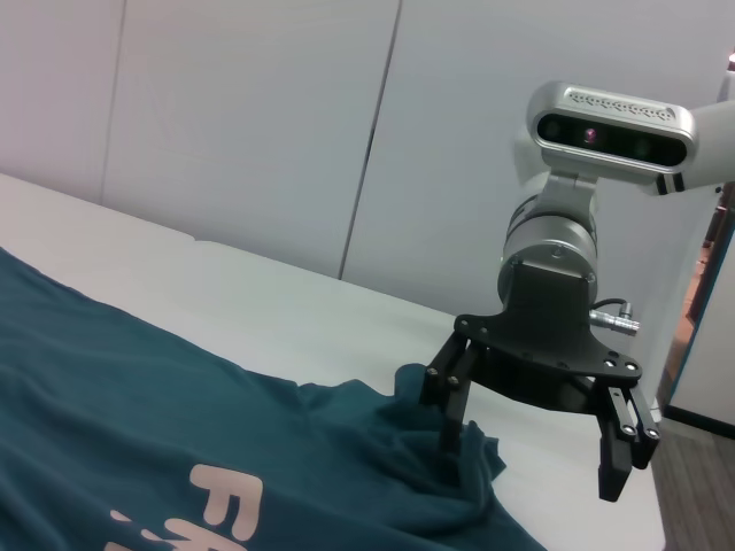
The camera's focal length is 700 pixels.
> The shirt seen at x=172, y=447 closer than pixel x=725, y=286? Yes or no?
yes
> Is it pixel x=59, y=412 or pixel x=396, y=229 that's farther from the camera?
pixel x=396, y=229
> In terms of distance from the camera, by what margin does pixel x=702, y=196 exceed pixel x=554, y=380? Answer in meters. Number only.
0.46
> distance from camera to pixel x=509, y=158? Answer in meters. Number only.
0.87
